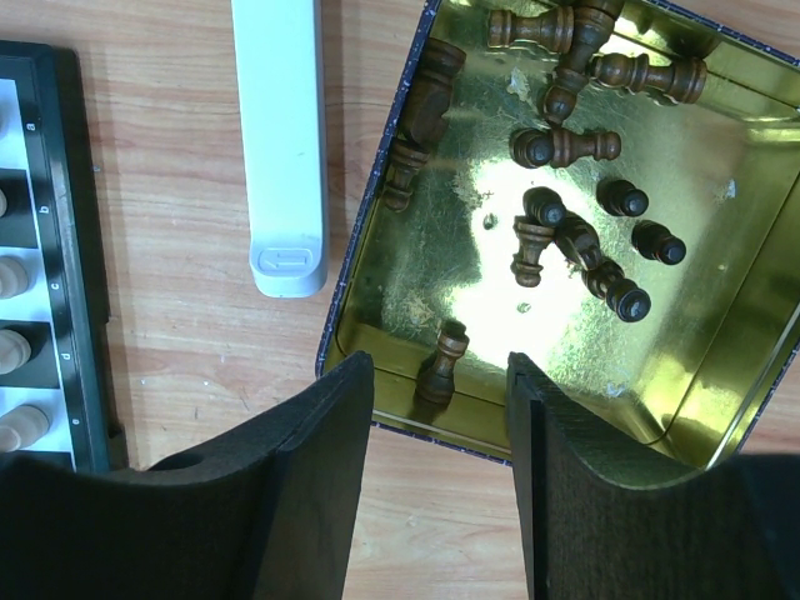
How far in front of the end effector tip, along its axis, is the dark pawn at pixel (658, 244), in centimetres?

Estimated 7.6 centimetres.

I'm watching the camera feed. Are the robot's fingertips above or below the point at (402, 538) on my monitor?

The robot's fingertips appear above the point at (402, 538) in the shot.

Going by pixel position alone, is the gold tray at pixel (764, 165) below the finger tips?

No.

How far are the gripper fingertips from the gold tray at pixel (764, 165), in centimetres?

Estimated at 17.7 centimetres.

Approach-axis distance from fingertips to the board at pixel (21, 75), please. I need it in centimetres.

Roughly 10.8 centimetres ahead of the tips.

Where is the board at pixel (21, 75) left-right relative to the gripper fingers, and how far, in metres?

Approximately 0.157 metres left.

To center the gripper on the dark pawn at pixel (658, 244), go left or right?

Looks like right.

